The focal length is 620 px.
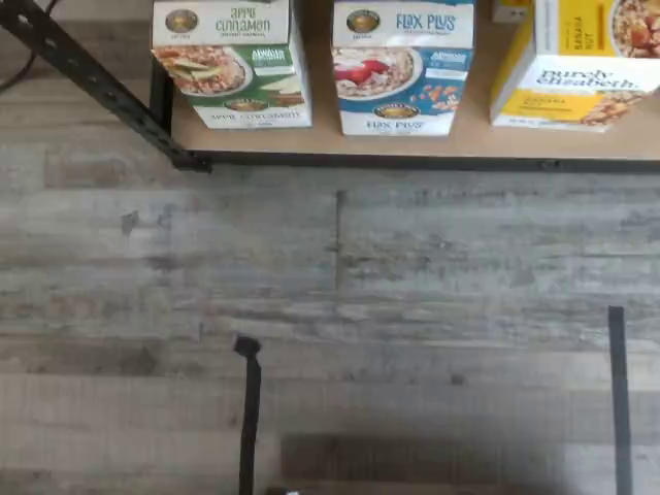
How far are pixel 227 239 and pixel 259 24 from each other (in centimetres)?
33.5

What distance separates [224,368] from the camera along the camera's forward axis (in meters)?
0.808

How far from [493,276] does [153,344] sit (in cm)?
45.0

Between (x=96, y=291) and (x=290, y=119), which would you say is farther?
(x=96, y=291)

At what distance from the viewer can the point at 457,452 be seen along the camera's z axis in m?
0.774

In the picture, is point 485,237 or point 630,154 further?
point 485,237

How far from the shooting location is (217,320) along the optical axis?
0.814m

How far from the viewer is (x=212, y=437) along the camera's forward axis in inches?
31.54

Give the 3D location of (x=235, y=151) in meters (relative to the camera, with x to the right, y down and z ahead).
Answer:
(-0.125, -0.131, 0.756)

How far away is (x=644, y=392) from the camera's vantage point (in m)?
0.766

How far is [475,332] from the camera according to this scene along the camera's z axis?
0.786 m

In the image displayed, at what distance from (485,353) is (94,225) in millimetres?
541

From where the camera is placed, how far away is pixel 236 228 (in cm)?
82.5

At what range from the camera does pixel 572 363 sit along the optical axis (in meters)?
0.774

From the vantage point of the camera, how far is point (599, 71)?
565 millimetres

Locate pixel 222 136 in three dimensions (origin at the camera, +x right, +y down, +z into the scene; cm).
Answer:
(-14.1, -14.8, 75.5)

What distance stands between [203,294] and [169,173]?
170 millimetres

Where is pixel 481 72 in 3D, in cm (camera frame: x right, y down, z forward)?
(16.9, -22.1, 74.2)

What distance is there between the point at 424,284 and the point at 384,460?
22.7 cm

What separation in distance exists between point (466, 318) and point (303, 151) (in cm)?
29.2
